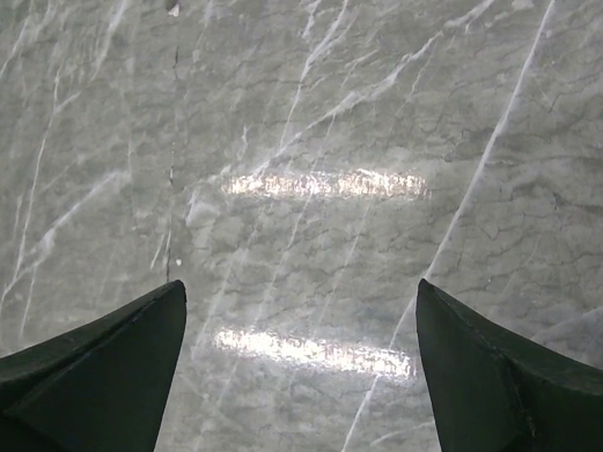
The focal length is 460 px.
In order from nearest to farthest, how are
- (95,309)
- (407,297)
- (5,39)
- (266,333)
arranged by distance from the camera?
(407,297) < (266,333) < (95,309) < (5,39)

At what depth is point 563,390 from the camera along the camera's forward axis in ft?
0.206

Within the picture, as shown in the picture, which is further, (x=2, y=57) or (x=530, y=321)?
(x=2, y=57)

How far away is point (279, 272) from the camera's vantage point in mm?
256

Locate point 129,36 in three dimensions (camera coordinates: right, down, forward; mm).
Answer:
(-114, -126, 307)

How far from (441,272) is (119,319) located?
6.16 inches

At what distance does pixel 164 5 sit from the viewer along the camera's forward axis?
0.964 ft

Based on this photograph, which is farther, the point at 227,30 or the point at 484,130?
the point at 227,30

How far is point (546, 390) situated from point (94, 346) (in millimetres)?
82

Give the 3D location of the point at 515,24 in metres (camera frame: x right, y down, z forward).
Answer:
(0.098, -0.092, 0.207)

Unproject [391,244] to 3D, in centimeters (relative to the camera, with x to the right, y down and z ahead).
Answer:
(4.6, 0.9, 22.9)

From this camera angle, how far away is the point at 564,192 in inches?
7.74

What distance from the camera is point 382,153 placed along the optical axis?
232 mm

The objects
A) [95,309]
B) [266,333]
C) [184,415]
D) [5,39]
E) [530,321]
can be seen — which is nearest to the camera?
[530,321]

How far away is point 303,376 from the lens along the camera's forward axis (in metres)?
0.248

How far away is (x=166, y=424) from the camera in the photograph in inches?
11.36

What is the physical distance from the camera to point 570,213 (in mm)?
196

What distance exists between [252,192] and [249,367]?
10.1 cm

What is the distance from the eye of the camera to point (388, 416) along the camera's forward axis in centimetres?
22.8

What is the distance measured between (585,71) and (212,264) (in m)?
0.215

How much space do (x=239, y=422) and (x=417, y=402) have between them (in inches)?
4.24

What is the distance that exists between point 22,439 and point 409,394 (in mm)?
190
